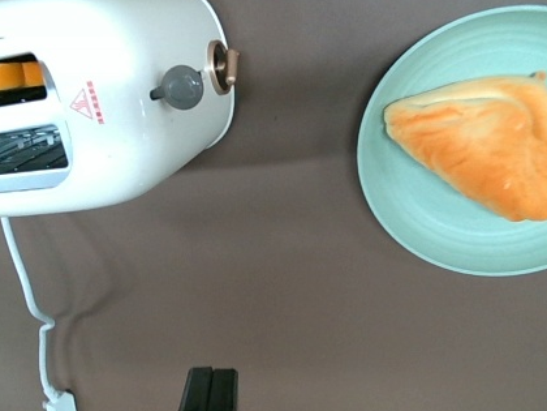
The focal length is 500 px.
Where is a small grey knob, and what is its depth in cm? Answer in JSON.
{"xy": [177, 89], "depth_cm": 27.6}
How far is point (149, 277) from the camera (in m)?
0.523
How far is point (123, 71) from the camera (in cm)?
27.1
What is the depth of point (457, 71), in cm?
36.4
